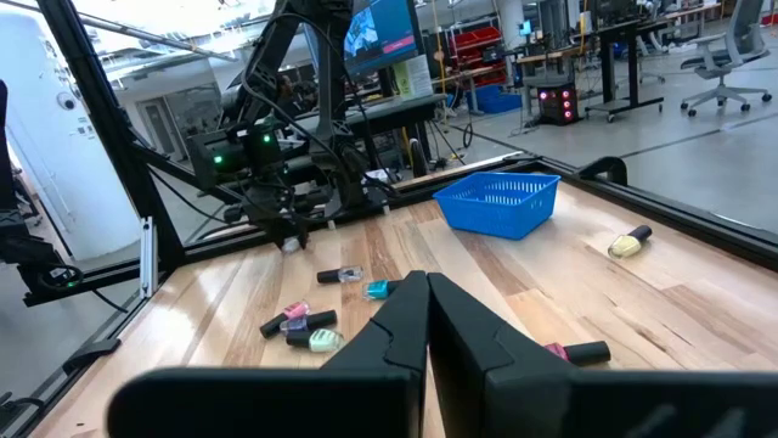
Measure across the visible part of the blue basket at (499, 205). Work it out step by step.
Actual size ≈ 16.0 cm
Edges: (437, 202), (552, 207)
Apparent size = sqrt((552 - 437)^2 + (207 - 202)^2) = 115 px
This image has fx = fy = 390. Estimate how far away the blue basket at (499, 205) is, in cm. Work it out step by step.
Distance from the camera = focal length * actual size / apparent size = 390 * 16.0 / 115 = 54.3 cm
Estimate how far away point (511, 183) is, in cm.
61.0
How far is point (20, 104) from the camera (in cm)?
321.5
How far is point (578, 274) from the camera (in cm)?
42.1
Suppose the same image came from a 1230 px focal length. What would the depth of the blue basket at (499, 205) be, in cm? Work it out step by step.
Distance from the camera = focal length * actual size / apparent size = 1230 * 16.0 / 115 = 171.1 cm
